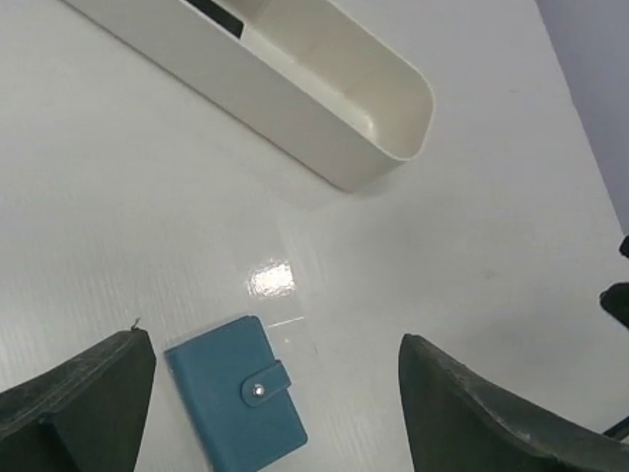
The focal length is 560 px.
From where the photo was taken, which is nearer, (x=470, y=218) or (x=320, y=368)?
(x=320, y=368)

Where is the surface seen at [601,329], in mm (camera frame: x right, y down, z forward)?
(345, 113, 678)

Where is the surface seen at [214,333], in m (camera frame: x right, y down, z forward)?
(-0.074, 0.071, 0.399)

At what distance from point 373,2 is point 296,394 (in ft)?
1.46

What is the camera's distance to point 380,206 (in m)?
0.55

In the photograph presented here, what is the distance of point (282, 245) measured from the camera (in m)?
0.47

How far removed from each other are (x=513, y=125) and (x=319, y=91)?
28.6 cm

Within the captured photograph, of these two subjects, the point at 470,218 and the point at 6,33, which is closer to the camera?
the point at 6,33

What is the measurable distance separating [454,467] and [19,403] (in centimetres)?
7.5

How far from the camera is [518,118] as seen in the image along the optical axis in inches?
28.43

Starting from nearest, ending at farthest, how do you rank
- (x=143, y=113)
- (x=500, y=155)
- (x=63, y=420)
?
1. (x=63, y=420)
2. (x=143, y=113)
3. (x=500, y=155)

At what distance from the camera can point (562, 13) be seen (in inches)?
33.53

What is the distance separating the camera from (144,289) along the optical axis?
1.314 feet

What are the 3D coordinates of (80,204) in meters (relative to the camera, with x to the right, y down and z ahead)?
(-0.171, -0.023, 0.397)

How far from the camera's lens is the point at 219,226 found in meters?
0.45

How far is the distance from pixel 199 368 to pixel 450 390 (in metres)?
0.31

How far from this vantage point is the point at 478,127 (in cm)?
67.1

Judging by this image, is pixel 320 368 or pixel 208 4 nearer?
pixel 320 368

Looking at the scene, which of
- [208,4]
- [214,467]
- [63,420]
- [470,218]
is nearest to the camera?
[63,420]

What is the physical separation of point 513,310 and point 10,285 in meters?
0.48

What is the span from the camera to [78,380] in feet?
0.33

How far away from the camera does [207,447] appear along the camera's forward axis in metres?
0.38

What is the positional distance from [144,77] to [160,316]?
0.649ft
